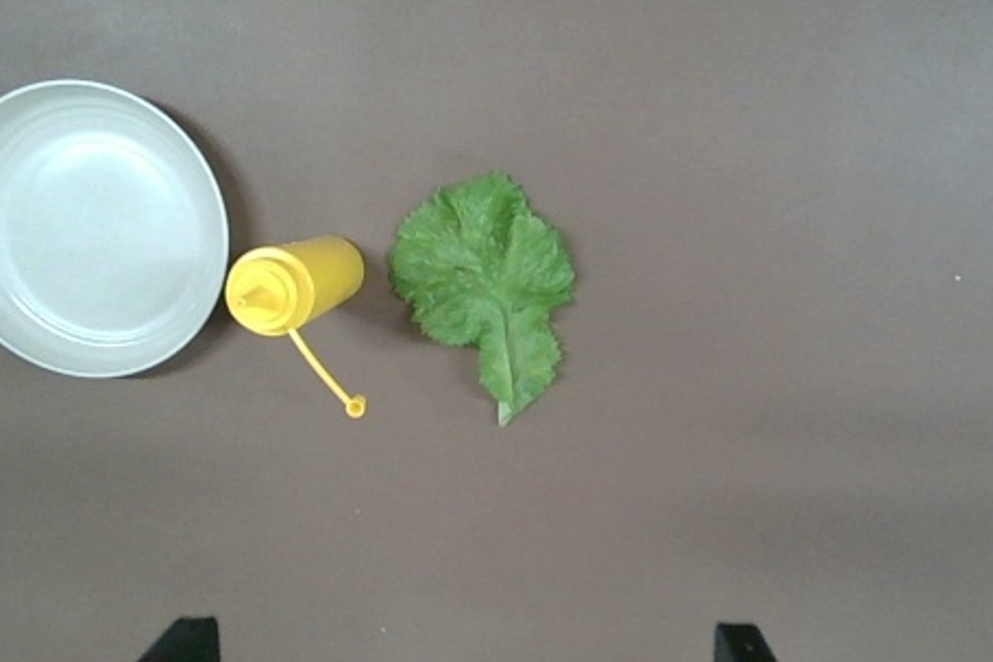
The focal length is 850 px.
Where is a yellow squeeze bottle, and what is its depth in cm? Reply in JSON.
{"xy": [290, 284], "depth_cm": 43.9}
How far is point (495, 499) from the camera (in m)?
0.61
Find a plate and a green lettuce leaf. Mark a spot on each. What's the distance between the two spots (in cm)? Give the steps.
Plate: pixel (81, 225), depth ≈ 57.9 cm
Green lettuce leaf: pixel (477, 268), depth ≈ 57.1 cm
Offset in the image plane ≈ 27.6 cm
Depth offset = 57.9 - 57.1 = 0.8 cm
Straight-line distance = sqrt(offset in the image plane^2 + depth offset^2) = sqrt(27.6^2 + 0.8^2) = 27.6 cm
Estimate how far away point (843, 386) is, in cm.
59.4
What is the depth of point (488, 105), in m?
0.56
